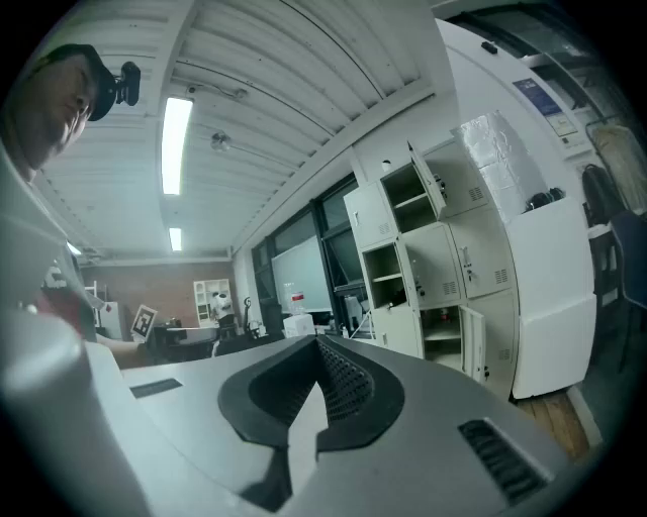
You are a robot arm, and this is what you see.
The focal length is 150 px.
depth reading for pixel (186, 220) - 8.1 feet
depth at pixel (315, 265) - 8.4 feet
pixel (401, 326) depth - 2.9 feet
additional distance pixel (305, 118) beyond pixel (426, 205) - 1.1 feet
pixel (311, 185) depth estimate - 6.9 feet
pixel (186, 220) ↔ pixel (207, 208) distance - 2.1 feet
